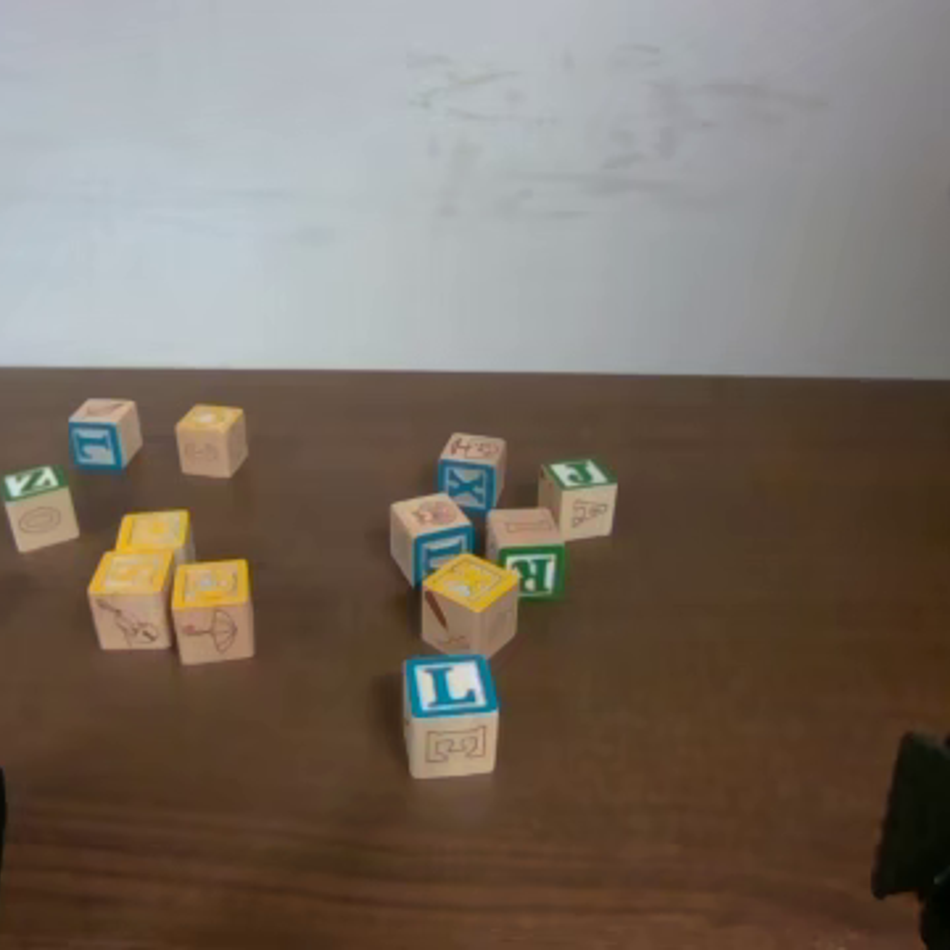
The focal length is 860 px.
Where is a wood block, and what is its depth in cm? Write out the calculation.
Position in the image: (468, 618)
Opposite edges: (424, 601), (516, 608)
Size in the image = √((516 − 424)² + (608 − 601)²) = 92 px
Physical size ≈ 3.9 cm
Depth = focal length × physical size ÷ size in the image = 860 × 3.9 ÷ 92 = 36.5 cm
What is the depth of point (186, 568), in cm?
36.8
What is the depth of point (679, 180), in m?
0.56
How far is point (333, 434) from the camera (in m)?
0.55
